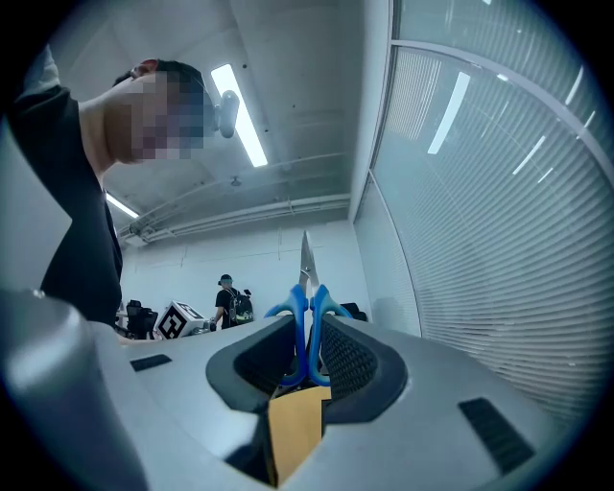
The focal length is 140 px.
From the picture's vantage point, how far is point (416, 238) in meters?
0.796

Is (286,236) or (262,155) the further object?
(286,236)

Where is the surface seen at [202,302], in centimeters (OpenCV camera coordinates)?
(-205.4, 113.0, 235.7)

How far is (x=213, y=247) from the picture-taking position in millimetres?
2826

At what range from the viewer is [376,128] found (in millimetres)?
943

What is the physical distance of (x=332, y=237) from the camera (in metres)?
2.523

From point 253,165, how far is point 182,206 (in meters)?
2.485

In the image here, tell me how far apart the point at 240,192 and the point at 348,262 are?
2494 mm

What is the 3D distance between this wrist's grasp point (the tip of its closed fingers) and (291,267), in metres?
2.371

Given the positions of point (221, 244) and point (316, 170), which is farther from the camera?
point (221, 244)

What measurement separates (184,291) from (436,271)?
3.956m

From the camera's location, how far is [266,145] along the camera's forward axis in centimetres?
209.0

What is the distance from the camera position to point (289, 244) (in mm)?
2615

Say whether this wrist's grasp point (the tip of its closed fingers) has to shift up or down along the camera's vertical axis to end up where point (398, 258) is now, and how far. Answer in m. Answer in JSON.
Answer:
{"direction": "down", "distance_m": 0.055}

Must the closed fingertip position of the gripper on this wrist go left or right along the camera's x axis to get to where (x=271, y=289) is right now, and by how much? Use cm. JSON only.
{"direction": "left", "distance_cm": 61.4}

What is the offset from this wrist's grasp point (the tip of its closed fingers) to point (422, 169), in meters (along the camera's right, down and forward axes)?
(0.648, -0.477, 0.522)

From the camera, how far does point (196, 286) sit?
251.2 cm

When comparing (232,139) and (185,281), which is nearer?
(232,139)

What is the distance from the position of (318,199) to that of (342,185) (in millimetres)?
660

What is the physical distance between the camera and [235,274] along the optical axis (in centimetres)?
252.0

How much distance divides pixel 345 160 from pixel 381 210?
4.239ft

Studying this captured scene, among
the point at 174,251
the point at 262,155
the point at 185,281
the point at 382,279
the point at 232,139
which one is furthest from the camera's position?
the point at 174,251

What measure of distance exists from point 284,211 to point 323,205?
0.663 m

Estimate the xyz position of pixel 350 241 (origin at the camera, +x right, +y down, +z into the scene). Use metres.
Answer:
(0.736, -0.064, 2.430)

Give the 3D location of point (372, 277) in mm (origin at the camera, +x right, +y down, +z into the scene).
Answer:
(797, 403, 1669)

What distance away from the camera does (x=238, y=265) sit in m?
2.589

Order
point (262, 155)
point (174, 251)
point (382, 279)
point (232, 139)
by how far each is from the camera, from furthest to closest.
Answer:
1. point (174, 251)
2. point (232, 139)
3. point (262, 155)
4. point (382, 279)
